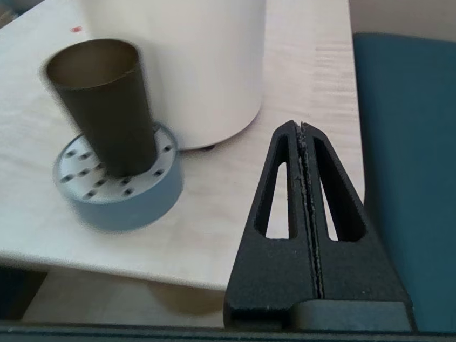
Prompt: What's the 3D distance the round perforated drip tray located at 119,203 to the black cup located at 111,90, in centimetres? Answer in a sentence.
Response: The round perforated drip tray located at 119,203 and the black cup located at 111,90 sit about 11.4 centimetres from each other.

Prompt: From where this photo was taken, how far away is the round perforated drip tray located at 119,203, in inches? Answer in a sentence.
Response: The round perforated drip tray located at 119,203 sits 12.9 inches from the camera.

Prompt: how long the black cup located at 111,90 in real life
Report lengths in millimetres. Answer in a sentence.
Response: Judging from the image, the black cup located at 111,90 is about 129 millimetres long.

